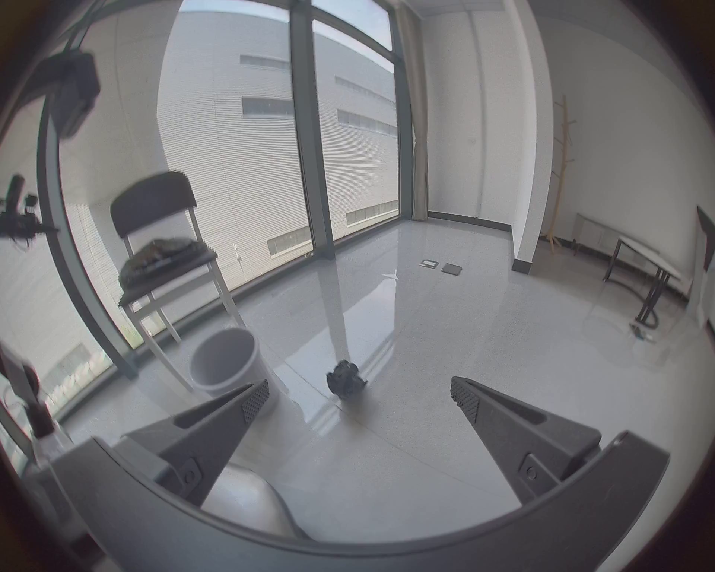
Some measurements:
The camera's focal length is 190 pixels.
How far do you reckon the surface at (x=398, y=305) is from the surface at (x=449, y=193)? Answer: 211.3cm
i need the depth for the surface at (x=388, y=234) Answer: 198.8cm
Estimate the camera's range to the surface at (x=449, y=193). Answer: 225.3cm
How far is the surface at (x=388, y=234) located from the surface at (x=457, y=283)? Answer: 108.1cm
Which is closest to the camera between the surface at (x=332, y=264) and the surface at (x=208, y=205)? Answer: The surface at (x=208, y=205)
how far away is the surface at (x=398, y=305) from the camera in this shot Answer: 96.9cm
